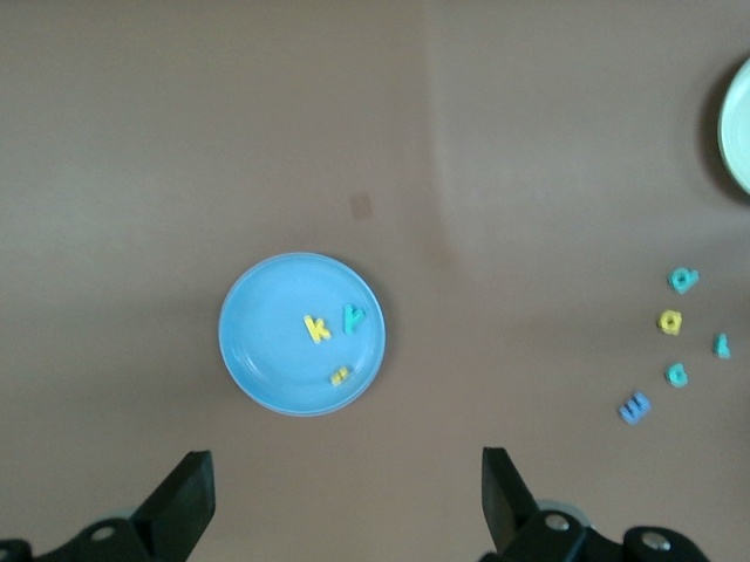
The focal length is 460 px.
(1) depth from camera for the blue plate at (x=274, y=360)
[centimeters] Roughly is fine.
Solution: Approximately 56 cm
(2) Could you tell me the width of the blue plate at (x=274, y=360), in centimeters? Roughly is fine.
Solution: Approximately 20 cm
